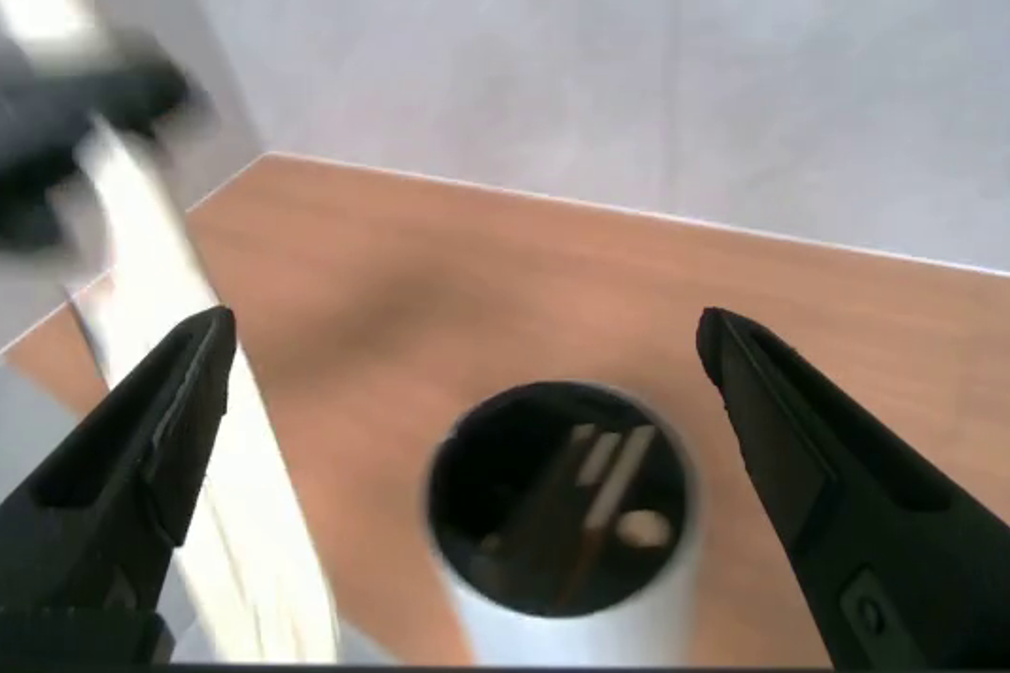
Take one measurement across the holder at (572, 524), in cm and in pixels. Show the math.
Actual size: about 14.1 cm
Edge pixels: (428, 524), (700, 524)
Size in the image = 700 - 428 = 272 px
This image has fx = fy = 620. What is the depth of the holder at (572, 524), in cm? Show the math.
Depth = focal length * actual size / size in the image = 620 * 14.1 / 272 = 32.1 cm
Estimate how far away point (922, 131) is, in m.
0.545
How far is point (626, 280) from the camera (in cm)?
73.9
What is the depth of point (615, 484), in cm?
33.3
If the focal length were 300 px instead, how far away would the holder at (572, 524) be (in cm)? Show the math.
Depth = focal length * actual size / size in the image = 300 * 14.1 / 272 = 15.6 cm
